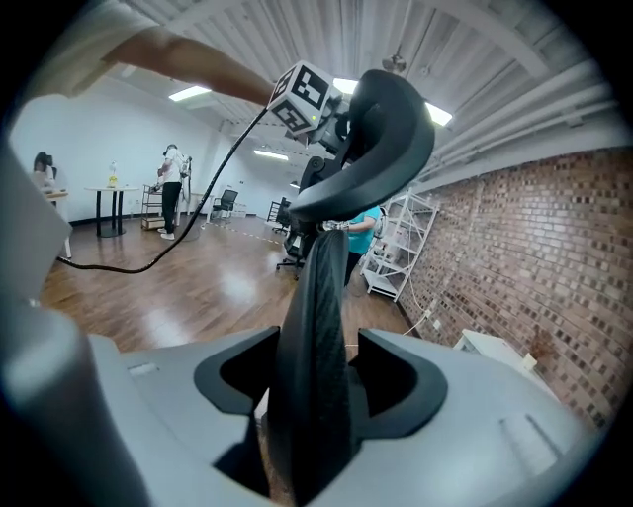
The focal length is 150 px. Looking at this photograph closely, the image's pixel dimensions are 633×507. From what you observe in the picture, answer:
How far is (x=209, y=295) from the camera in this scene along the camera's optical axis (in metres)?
1.263

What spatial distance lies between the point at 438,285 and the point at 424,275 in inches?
15.47

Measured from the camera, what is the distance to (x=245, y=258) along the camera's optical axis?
2.337 m

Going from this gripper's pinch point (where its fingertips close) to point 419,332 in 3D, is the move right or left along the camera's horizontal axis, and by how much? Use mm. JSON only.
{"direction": "right", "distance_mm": 1367}

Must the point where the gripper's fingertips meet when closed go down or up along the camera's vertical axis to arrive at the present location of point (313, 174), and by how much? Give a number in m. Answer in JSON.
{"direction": "up", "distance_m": 0.194}

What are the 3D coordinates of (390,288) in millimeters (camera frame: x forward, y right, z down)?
(2787, 1428, 641)

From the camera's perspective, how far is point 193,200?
3422 mm

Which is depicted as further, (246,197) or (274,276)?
(246,197)

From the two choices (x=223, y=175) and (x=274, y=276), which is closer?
(x=274, y=276)

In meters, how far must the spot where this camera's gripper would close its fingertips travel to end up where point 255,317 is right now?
1.407

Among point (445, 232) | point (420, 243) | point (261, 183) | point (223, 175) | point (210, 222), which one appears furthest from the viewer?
point (261, 183)

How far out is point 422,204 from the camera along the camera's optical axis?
2.239 metres

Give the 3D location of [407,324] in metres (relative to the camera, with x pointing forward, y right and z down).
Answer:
(1.960, 1.356, 1.030)

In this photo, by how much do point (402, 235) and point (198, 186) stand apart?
541.1 cm

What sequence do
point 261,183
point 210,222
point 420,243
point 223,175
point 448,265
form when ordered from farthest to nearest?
point 261,183
point 223,175
point 210,222
point 420,243
point 448,265

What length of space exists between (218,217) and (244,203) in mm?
1099

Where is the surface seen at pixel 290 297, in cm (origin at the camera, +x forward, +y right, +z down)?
(178.4, -35.3, 50.5)

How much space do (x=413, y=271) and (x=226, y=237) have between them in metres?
3.809

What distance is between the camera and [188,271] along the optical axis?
142.8 centimetres

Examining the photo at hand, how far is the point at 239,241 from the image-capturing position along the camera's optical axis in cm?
299.8

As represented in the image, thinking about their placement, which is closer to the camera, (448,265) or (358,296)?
(448,265)

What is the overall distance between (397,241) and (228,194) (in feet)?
15.717

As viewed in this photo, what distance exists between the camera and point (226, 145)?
349.6 cm

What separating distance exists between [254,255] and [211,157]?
11.511 ft

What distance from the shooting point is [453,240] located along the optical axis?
5.244 ft

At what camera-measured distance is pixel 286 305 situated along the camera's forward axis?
5.280 ft

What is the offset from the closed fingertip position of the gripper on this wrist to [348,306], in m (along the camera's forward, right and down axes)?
(1.908, 0.424, 0.648)
